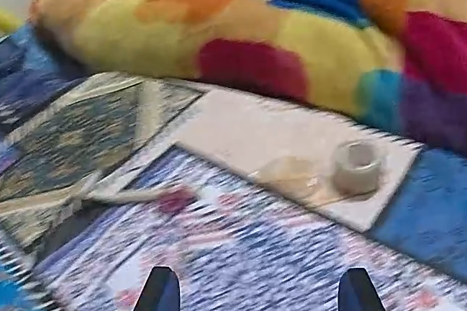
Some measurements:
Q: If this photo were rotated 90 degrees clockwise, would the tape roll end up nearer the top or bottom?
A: Bottom
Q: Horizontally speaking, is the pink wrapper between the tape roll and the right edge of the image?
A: No
